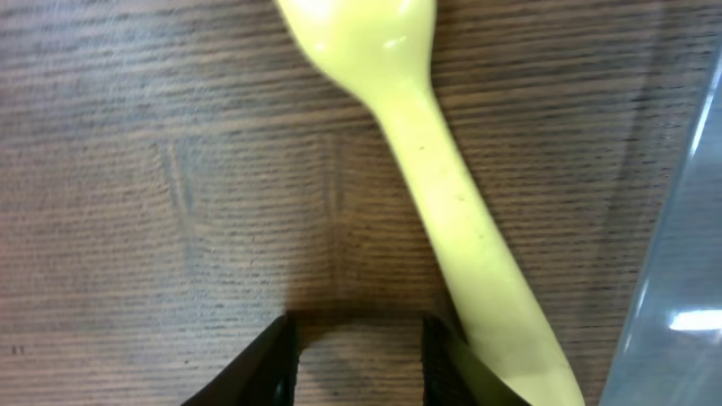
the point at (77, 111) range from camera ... 8.1 cm
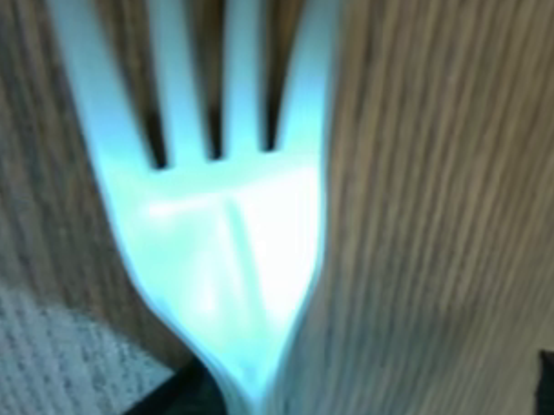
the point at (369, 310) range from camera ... 10.2 cm
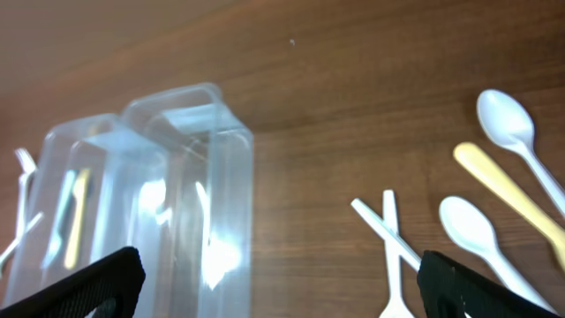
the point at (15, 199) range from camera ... 51.8 cm
